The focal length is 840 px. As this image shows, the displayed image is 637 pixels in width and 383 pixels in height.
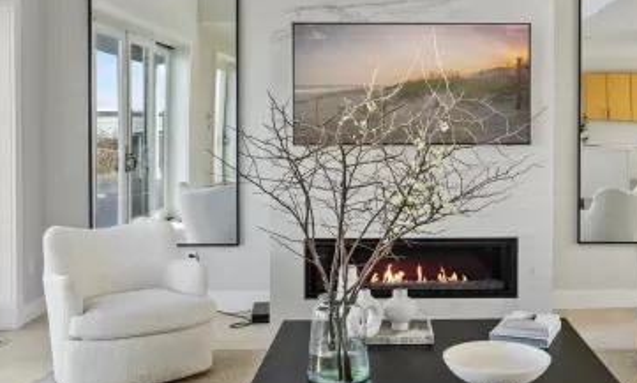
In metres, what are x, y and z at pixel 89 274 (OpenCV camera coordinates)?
(-1.11, 0.40, 4.33)

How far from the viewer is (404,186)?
2742mm

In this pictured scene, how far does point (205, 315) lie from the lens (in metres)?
4.22

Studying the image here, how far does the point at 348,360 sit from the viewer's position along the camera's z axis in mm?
2928

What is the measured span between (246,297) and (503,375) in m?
3.46

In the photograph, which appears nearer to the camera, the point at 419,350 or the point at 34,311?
the point at 419,350

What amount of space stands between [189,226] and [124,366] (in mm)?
2002

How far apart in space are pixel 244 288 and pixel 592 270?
7.81 feet

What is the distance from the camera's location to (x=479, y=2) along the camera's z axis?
506 centimetres

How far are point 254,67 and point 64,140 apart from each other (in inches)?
53.5

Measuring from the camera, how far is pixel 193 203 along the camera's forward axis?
5895 mm

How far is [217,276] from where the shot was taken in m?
5.91

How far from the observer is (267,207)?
5.43 meters

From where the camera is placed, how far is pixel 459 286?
5.23 m

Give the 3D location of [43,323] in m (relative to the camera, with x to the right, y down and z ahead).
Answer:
(-1.67, 0.80, 5.49)

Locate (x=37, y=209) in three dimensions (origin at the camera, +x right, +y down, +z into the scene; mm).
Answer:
(-1821, 103, 5804)

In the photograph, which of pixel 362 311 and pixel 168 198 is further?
pixel 168 198

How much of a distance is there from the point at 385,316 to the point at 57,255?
164cm

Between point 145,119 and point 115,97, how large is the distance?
0.24m

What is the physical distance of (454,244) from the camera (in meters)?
5.21

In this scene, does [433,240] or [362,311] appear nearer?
[362,311]
